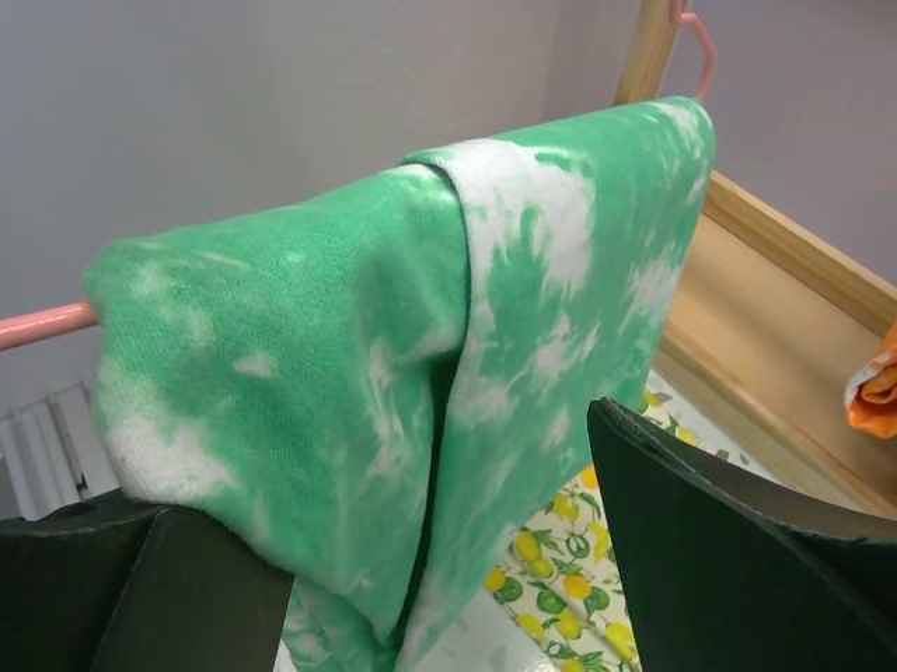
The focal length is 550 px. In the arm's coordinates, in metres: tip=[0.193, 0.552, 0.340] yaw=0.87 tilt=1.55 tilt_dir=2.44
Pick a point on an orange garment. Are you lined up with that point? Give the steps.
Orange garment: pixel (871, 399)
Where the gripper would land if it went straight down: (453, 457)
Error right in the picture ~ 0.281 m
Error up in the picture ~ 0.121 m
Picture right, in the arm's axes = (cos(yaw), sin(yaw)) = (cos(0.87), sin(0.87)) = (0.645, 0.764)
Picture up, in the arm's axes = (-sin(yaw), cos(yaw)) = (-0.764, 0.645)
Move = error right * picture right + error up * picture up = 0.281 * (0.645, 0.764) + 0.121 * (-0.764, 0.645) = (0.089, 0.293) m
Goal = tip + move = (0.193, 0.552) + (0.089, 0.293) = (0.282, 0.845) m
Length of the move = sqrt(0.089**2 + 0.293**2) = 0.306 m
Lined up (within 0.02 m)? 0.306 >= 0.02, so no
